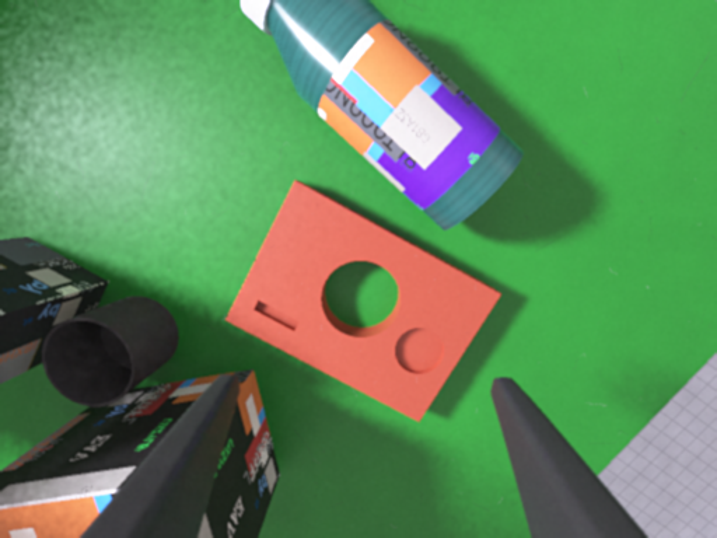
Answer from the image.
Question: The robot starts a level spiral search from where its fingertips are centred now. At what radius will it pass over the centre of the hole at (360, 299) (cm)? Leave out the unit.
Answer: 1

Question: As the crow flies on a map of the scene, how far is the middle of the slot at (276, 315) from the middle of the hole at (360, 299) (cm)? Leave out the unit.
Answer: 5

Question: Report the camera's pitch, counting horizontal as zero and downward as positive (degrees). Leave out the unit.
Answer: 79

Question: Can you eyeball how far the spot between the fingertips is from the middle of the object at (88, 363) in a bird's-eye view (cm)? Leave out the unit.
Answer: 15

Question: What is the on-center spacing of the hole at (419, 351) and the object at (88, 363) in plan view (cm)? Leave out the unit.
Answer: 17

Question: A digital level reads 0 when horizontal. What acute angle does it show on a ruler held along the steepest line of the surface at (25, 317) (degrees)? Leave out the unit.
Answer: 90

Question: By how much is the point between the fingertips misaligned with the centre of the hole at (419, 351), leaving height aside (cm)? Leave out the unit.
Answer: 5

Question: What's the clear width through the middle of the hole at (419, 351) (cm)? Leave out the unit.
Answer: 3

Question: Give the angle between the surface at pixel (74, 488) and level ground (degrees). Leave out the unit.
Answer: 89

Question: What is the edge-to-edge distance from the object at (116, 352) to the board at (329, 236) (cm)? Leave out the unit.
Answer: 4

